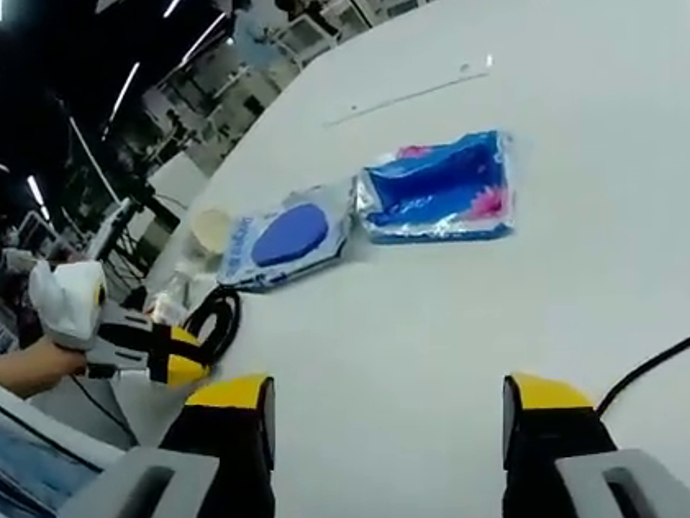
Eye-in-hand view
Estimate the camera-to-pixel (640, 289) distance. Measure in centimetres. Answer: Roughly 13.7 cm from the viewpoint.
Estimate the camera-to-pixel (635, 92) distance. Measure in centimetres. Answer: Roughly 19.5 cm from the viewpoint.
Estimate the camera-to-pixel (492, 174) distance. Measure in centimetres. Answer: Roughly 24.0 cm from the viewpoint.
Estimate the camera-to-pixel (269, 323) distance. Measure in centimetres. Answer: Roughly 32.7 cm from the viewpoint.
